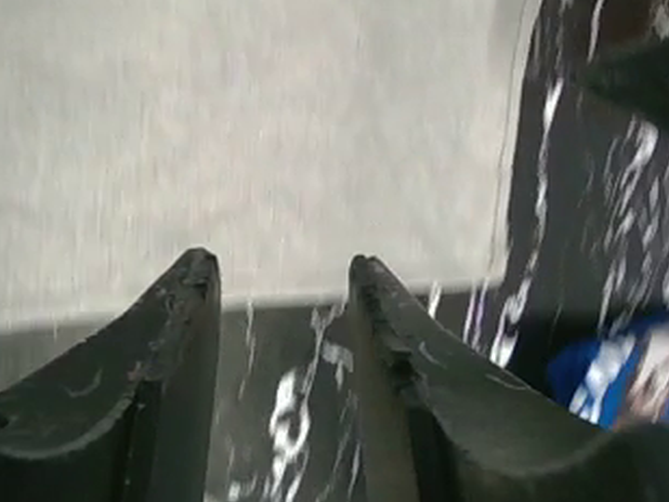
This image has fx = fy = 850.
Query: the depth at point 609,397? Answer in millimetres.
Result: About 558 millimetres.
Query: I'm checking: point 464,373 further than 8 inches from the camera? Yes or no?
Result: No.
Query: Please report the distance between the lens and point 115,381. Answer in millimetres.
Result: About 87 millimetres.
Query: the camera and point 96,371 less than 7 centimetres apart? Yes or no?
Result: No.
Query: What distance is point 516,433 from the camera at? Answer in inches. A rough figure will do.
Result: About 3 inches.
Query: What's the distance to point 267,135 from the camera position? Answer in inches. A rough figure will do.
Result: About 15 inches.
